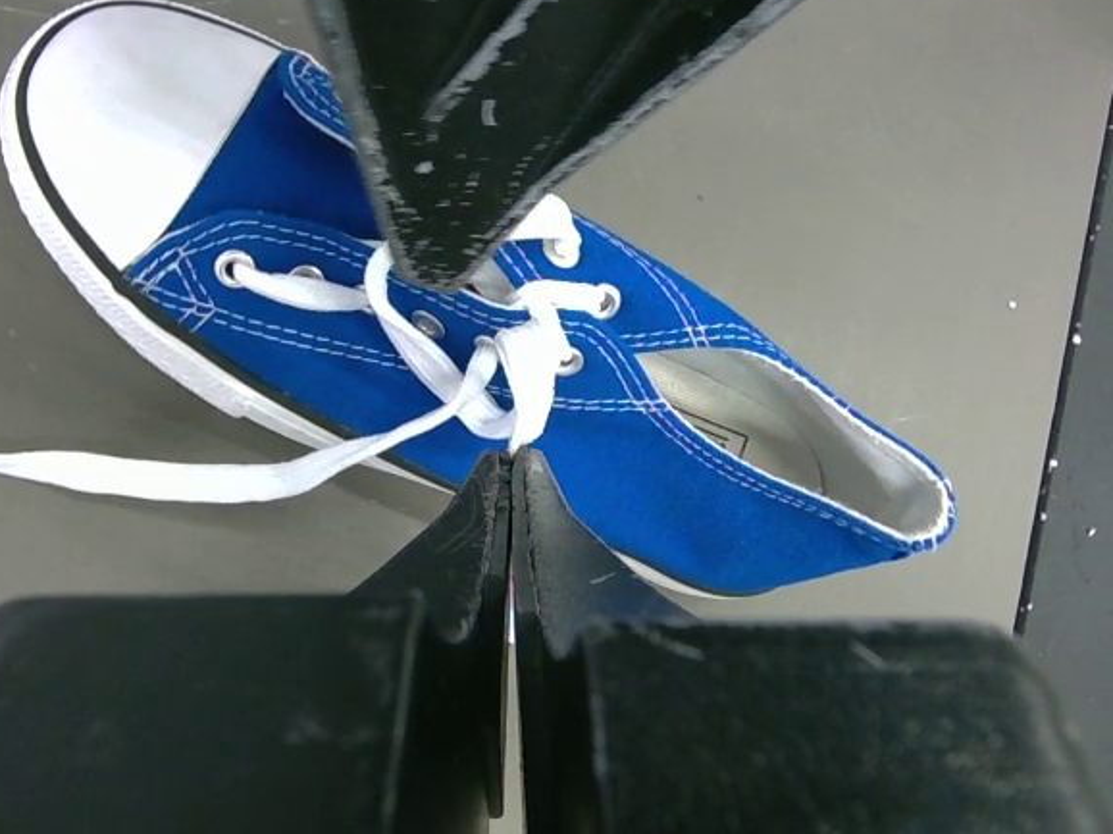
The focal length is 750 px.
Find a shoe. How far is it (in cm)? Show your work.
Location: (178, 145)
Endpoints: (28, 217), (945, 537)
Span in pixels = sqrt((945 - 28)**2 + (537 - 217)**2) = 971 px
True span ~ 23.1 cm
Distance = focal length * true span / span in pixels = 750 * 23.1 / 971 = 17.8 cm
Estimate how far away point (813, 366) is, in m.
0.267
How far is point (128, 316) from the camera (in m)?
0.182
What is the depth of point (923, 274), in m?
0.287
